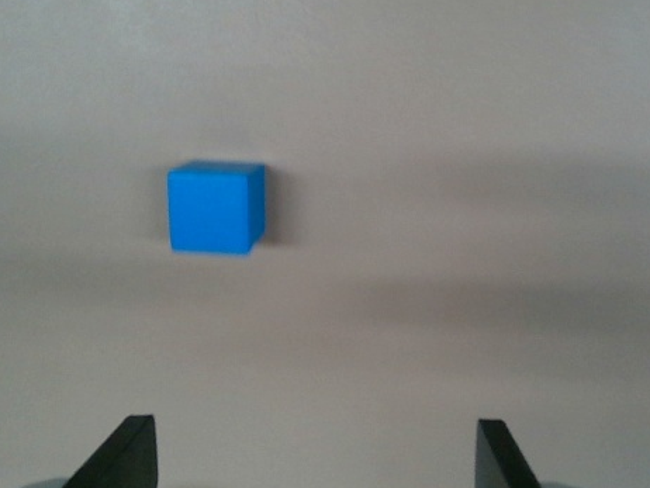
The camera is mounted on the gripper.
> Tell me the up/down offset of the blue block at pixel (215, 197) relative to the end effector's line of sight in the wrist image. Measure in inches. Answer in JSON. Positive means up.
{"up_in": 2.5}
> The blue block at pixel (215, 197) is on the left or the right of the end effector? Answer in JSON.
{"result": "left"}
